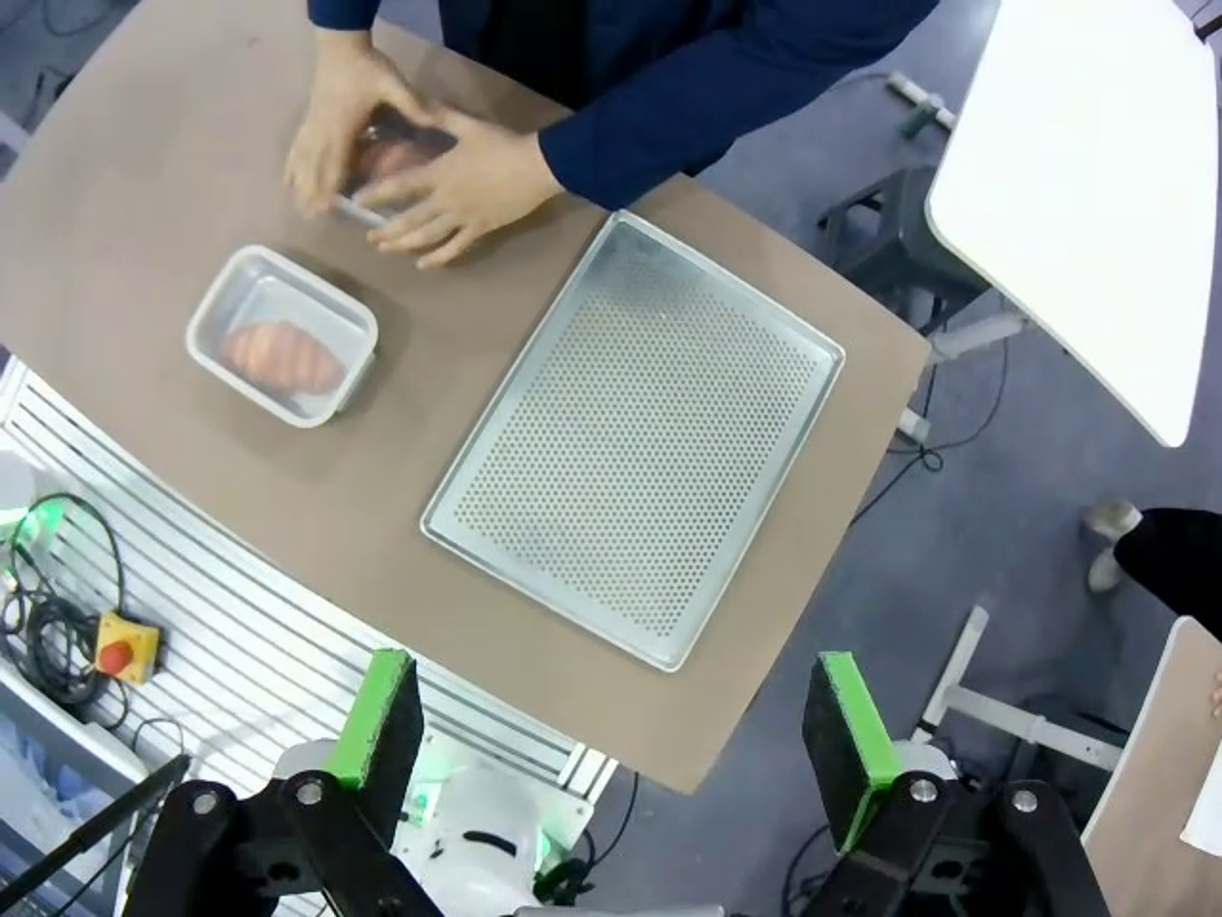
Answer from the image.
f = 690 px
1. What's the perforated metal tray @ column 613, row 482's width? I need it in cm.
30.6
